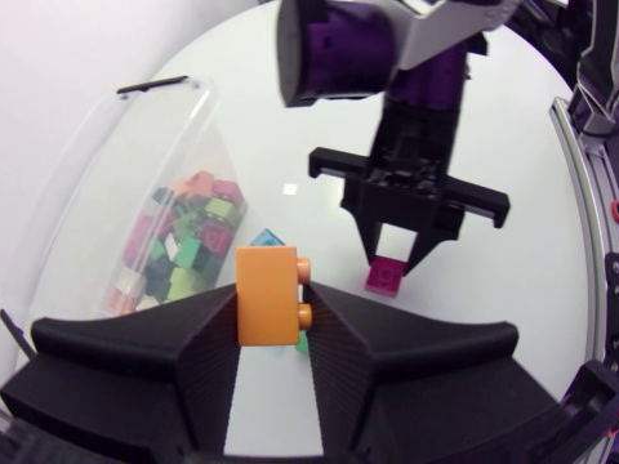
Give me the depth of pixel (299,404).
~260 millimeters
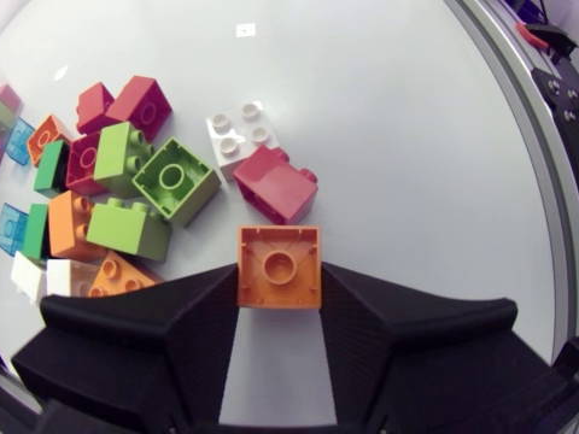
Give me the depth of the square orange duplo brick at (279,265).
~106 millimeters
